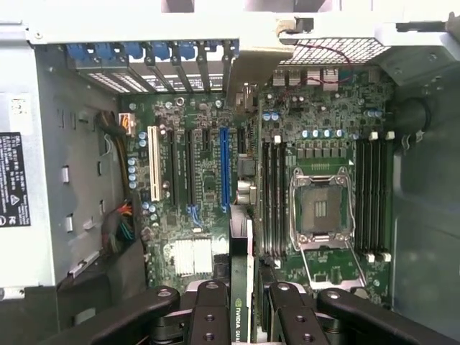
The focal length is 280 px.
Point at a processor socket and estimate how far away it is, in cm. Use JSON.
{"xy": [321, 221], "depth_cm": 34.7}
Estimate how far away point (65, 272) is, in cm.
21.0
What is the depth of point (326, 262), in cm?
35.5
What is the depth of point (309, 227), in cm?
34.7
